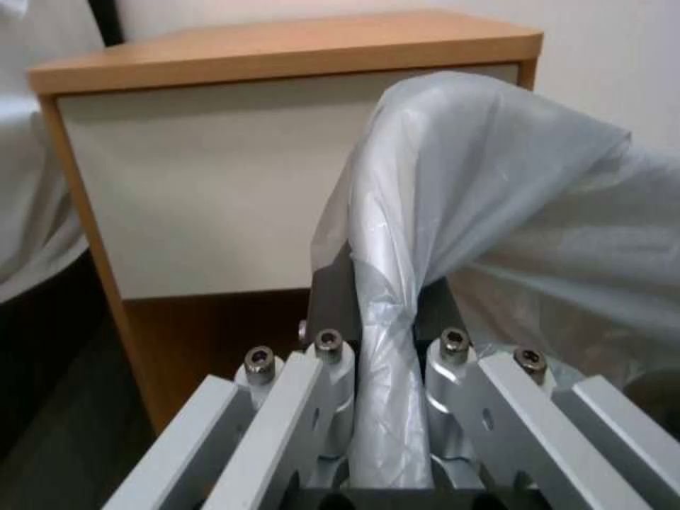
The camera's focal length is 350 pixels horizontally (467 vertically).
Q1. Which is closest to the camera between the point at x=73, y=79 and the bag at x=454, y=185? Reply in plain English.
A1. The nearer one is the bag at x=454, y=185.

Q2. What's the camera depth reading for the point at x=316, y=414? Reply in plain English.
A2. I'd estimate 83 mm.

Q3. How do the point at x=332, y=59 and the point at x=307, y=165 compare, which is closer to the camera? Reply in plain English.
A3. It's the point at x=332, y=59.

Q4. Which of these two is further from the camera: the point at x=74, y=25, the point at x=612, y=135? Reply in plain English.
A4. The point at x=74, y=25, I'd say.

